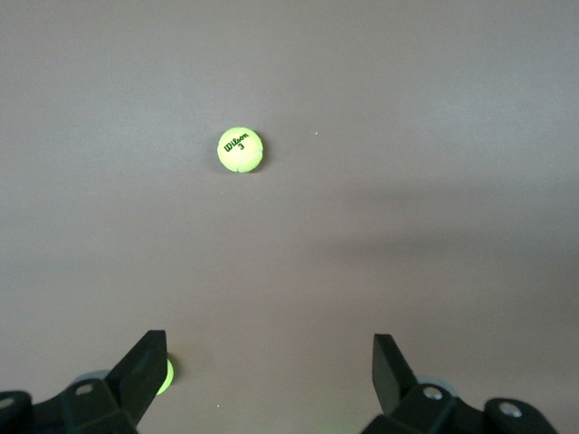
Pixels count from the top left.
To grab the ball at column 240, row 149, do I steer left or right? left
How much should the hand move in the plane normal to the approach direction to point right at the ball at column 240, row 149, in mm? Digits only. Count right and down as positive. -66, -135
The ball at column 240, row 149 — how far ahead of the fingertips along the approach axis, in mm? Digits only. 360
